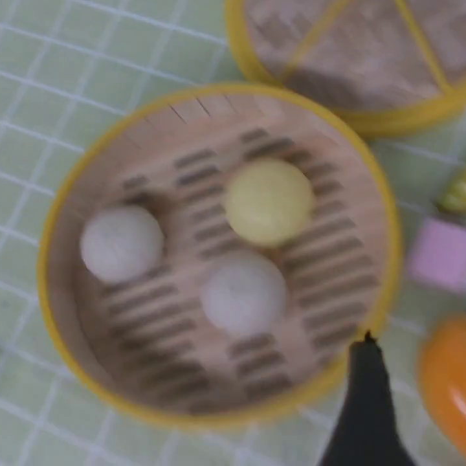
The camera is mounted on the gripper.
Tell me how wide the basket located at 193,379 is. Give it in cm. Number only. 22.6
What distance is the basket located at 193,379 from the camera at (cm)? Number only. 38.1
